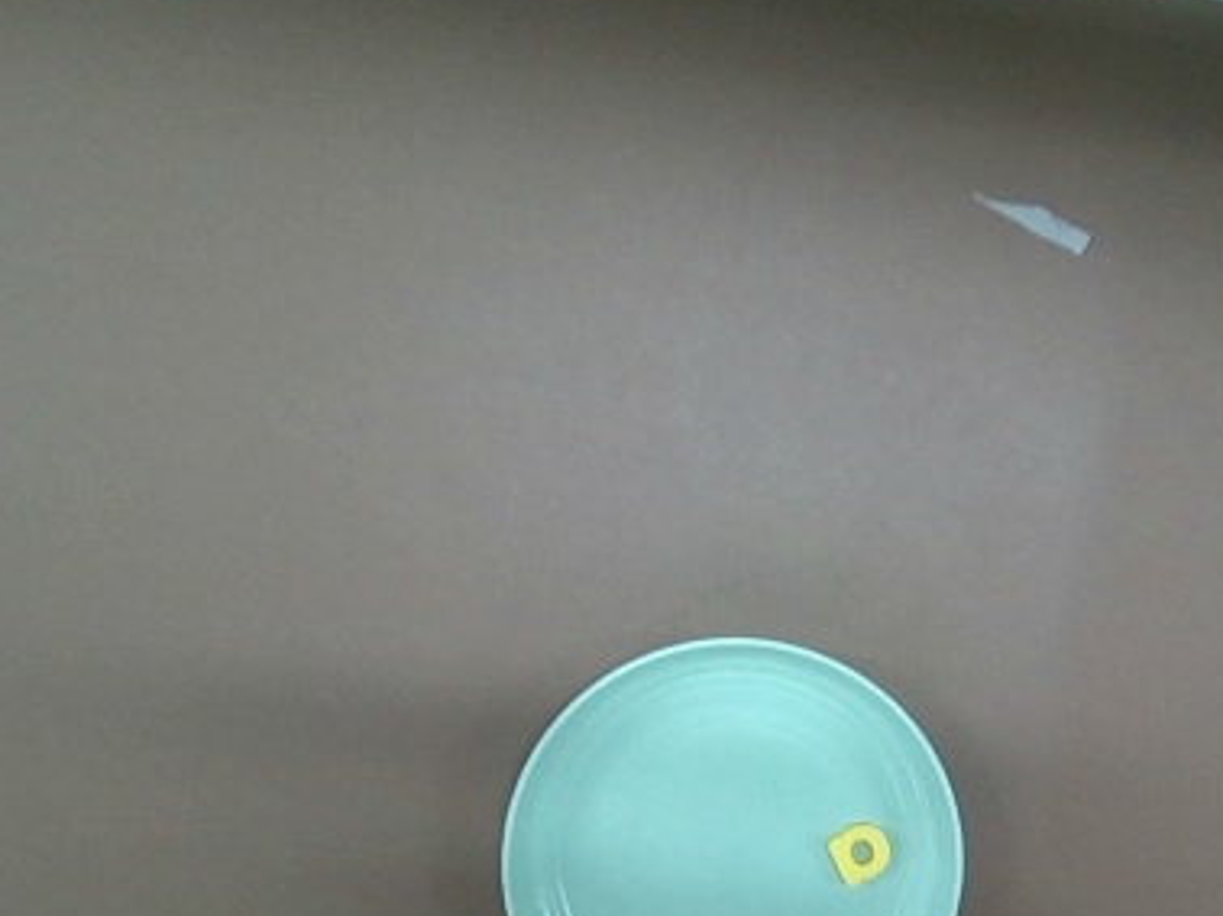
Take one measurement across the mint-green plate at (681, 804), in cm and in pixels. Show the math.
Physical span: about 19.9 cm
Edge pixels: (503, 862), (962, 862)
Span in pixels = 962 - 503 = 459 px
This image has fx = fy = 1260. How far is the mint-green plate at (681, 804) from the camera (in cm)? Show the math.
Depth = focal length * physical span / span in pixels = 1260 * 19.9 / 459 = 54.6 cm
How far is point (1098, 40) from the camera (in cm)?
54.7
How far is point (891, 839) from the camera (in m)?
0.56
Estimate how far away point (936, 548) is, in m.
0.56
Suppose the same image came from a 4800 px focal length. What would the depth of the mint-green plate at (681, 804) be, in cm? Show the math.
Depth = focal length * physical span / span in pixels = 4800 * 19.9 / 459 = 208.1 cm
